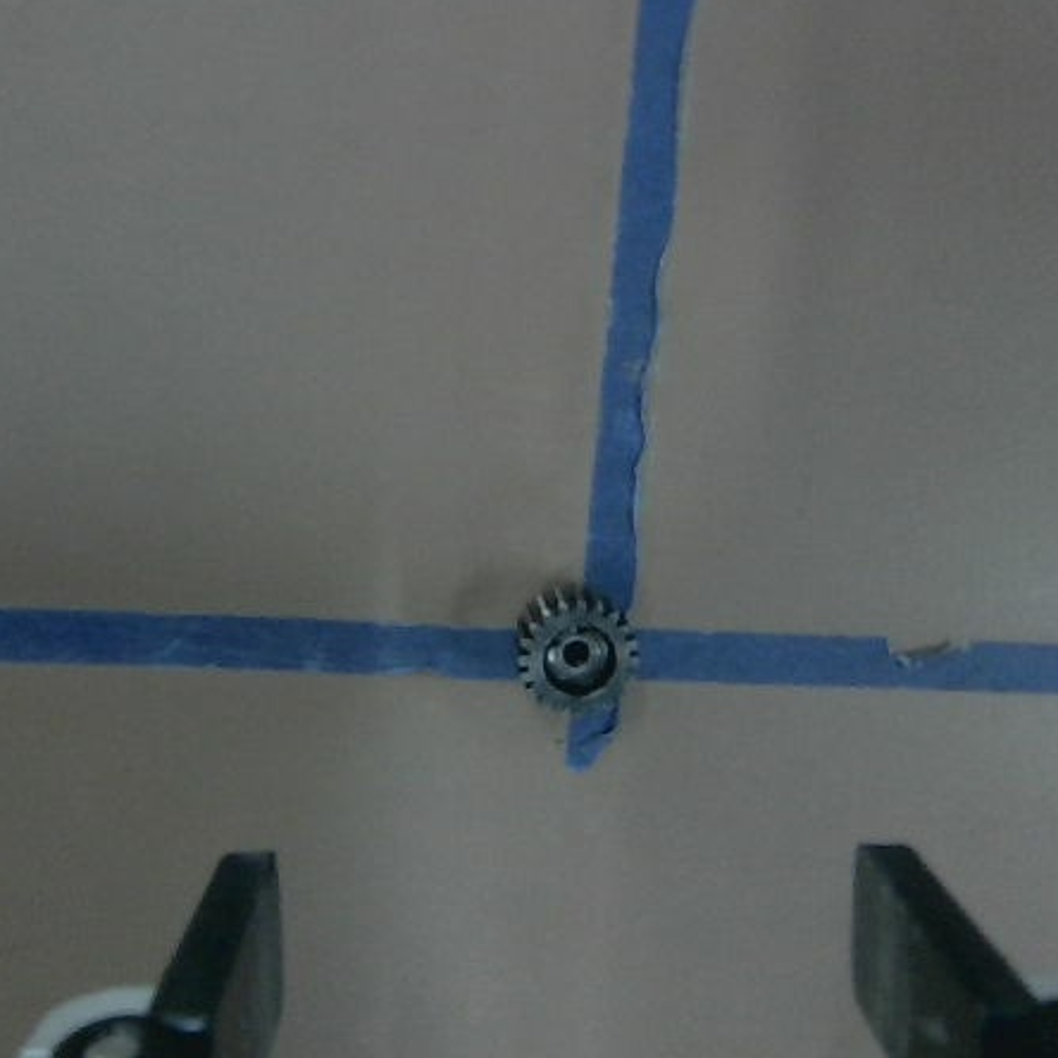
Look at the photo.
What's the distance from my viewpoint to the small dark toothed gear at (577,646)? around 20.0 cm
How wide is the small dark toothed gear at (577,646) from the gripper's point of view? around 2.1 cm
